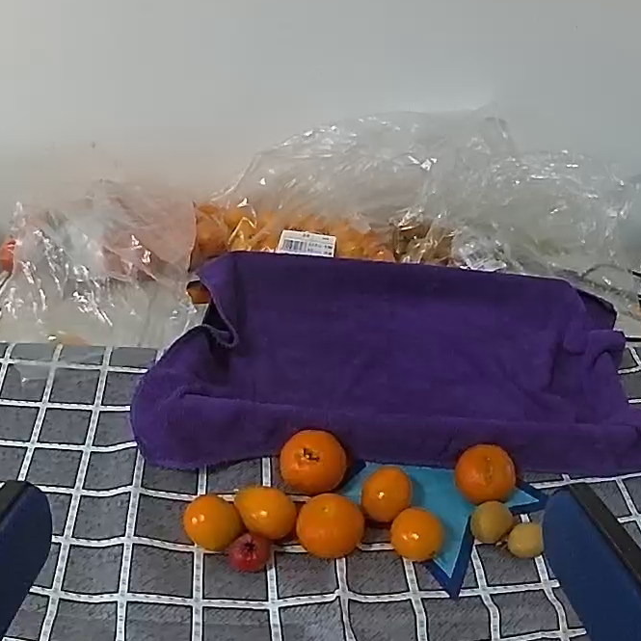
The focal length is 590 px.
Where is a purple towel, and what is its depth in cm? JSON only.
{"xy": [416, 363], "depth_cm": 47.7}
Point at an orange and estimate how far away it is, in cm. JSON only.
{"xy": [332, 524], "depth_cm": 32.2}
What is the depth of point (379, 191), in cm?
61.5
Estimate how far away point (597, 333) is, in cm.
45.0
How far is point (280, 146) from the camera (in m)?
0.582
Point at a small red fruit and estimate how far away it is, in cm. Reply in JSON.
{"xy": [251, 550], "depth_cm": 31.6}
